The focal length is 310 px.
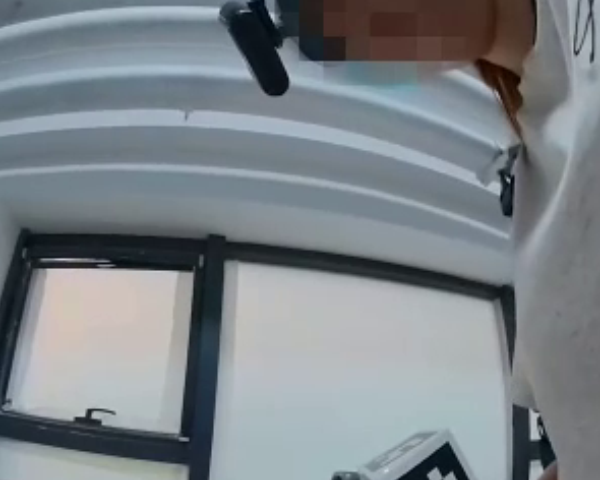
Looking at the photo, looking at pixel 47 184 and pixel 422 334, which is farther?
pixel 422 334

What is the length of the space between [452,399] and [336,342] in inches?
26.43

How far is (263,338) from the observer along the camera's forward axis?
1.253 meters

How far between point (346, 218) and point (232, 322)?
619 millimetres

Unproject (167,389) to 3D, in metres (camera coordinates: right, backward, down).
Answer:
(-0.482, -1.004, 0.564)

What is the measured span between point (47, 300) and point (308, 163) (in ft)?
4.135

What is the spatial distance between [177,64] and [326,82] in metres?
0.495

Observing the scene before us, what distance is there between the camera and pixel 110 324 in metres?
1.052

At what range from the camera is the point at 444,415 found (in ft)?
4.460

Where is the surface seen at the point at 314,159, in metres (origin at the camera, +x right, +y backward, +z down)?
(0.064, -1.356, -0.326)

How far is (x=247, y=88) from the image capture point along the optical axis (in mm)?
1020

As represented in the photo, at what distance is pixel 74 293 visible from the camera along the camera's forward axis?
41.74 inches

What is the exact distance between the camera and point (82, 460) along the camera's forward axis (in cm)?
71.5

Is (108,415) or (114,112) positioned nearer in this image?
(108,415)

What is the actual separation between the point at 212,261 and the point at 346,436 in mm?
925

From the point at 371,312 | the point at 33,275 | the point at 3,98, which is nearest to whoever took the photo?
the point at 3,98

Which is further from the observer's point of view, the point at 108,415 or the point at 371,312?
the point at 371,312

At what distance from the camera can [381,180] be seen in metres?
1.463

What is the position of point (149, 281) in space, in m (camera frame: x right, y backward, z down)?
(-0.625, -1.199, 0.154)

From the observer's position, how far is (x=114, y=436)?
0.796 meters

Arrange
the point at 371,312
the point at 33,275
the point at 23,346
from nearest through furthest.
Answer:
the point at 23,346, the point at 33,275, the point at 371,312

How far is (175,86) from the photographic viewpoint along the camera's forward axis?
95.6cm

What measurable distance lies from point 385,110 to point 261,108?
42.2 cm
